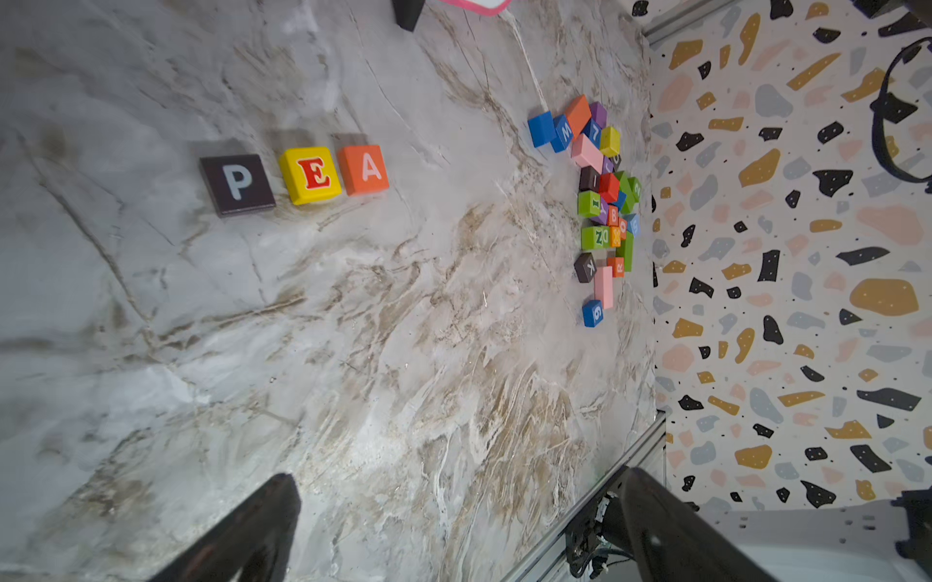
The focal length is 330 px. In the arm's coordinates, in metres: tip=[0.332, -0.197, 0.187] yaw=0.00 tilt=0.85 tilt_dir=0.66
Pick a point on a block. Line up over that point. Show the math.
Block: at (364, 169)
Going straight down, the gripper lands at: (290, 384)
Error right in the picture ≈ 0.043 m
Error up in the picture ≈ 0.144 m
Picture right, in the arm's axes = (cos(yaw), sin(yaw)) = (cos(0.00), sin(0.00)) = (1.000, 0.000)
Picture up, in the arm's axes = (-sin(yaw), cos(yaw)) = (0.000, 1.000)
Move = error right · picture right + error up · picture up = 0.043 · (1.000, 0.000) + 0.144 · (0.000, 1.000) = (0.043, 0.144) m
New position = tip + move = (0.332, -0.197) + (0.043, 0.144) = (0.375, -0.053) m
Length of the move = √(0.043² + 0.144²) = 0.150 m
Lined up before the move (within 0.02 m)? 0.150 ≥ 0.02, so no
